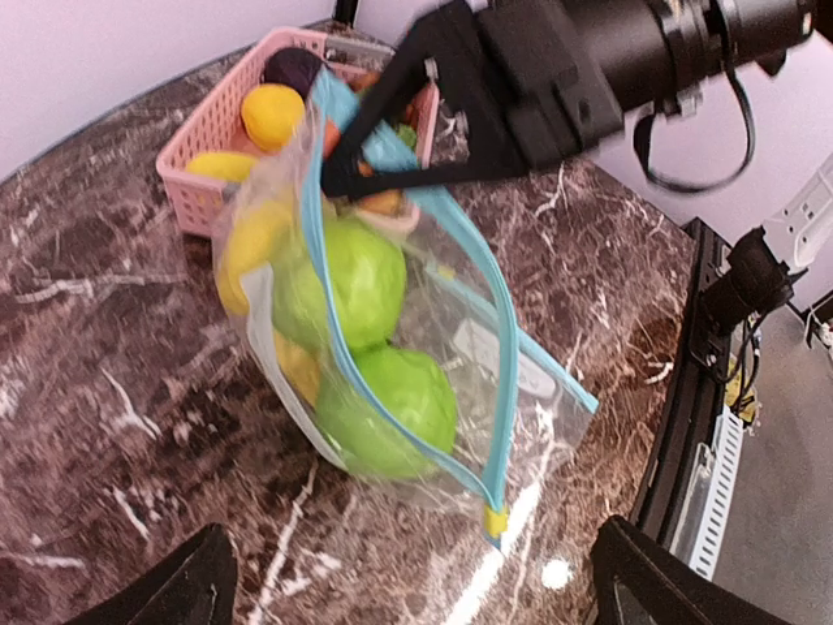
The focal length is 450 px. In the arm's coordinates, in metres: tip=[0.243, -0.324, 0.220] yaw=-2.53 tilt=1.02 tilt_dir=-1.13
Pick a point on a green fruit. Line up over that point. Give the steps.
Green fruit: pixel (409, 383)
Where the gripper would land: (331, 563)
Error right in the image ≈ 0.023 m
Error up in the image ≈ 0.084 m
Image right, in the arm's axes = (cos(yaw), sin(yaw)) = (cos(-2.53), sin(-2.53)) = (-0.819, -0.574)
Image up, in the arm's axes = (-sin(yaw), cos(yaw)) = (0.574, -0.819)
Move = error right × image right + error up × image up = 0.023 × (-0.819, -0.574) + 0.084 × (0.574, -0.819) = (0.029, -0.082) m
New position = tip + move = (0.243, -0.324) + (0.029, -0.082) = (0.272, -0.406) m
Length of the move = √(0.029² + (-0.082)²) = 0.087 m
Lined up to begin with (within 0.02 m)? 0.087 ≥ 0.02, so no
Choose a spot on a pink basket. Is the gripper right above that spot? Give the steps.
Pink basket: pixel (212, 126)
Where the gripper would land: (331, 563)
Error right in the image ≈ -0.150 m
Error up in the image ≈ 0.345 m
Image right, in the arm's axes = (cos(yaw), sin(yaw)) = (cos(-2.53), sin(-2.53)) = (-0.819, -0.574)
Image up, in the arm's axes = (-sin(yaw), cos(yaw)) = (0.574, -0.819)
Move = error right × image right + error up × image up = -0.150 × (-0.819, -0.574) + 0.345 × (0.574, -0.819) = (0.321, -0.196) m
New position = tip + move = (0.243, -0.324) + (0.321, -0.196) = (0.564, -0.520) m
Length of the move = √(0.321² + (-0.196)²) = 0.376 m
Lined up (within 0.02 m)? 0.376 ≥ 0.02, so no
